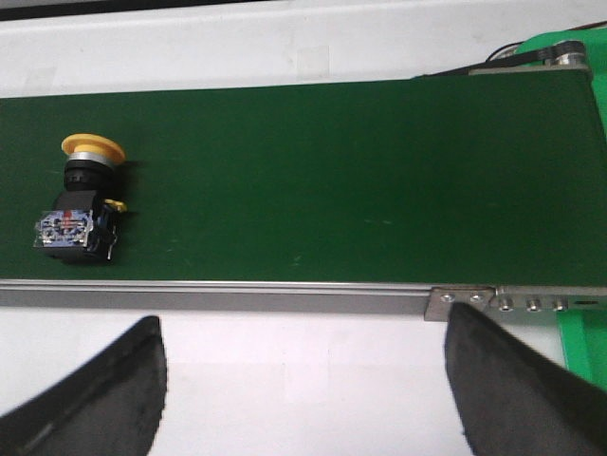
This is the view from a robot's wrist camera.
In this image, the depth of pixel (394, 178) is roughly 29.5 cm.
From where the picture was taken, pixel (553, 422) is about 7.0 cm away.
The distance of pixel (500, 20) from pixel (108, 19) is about 39.6 cm.
